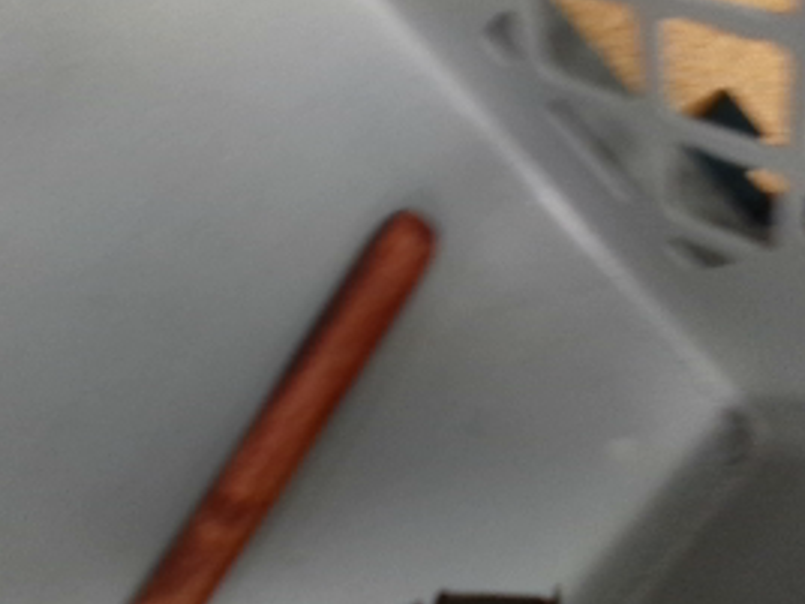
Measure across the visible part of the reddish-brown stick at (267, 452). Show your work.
Real size ≈ 1.1 cm
Opposite edges: (245, 437), (295, 470)
Size in the image = √((295 - 245)² + (470 - 437)²) = 60 px
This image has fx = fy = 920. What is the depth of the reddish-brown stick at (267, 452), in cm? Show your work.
Depth = focal length × real size / size in the image = 920 × 1.1 / 60 = 16.9 cm
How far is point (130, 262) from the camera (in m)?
0.164
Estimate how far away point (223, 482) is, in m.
0.160
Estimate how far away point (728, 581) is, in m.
0.173
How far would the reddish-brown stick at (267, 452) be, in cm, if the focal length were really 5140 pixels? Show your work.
Depth = focal length × real size / size in the image = 5140 × 1.1 / 60 = 94.2 cm
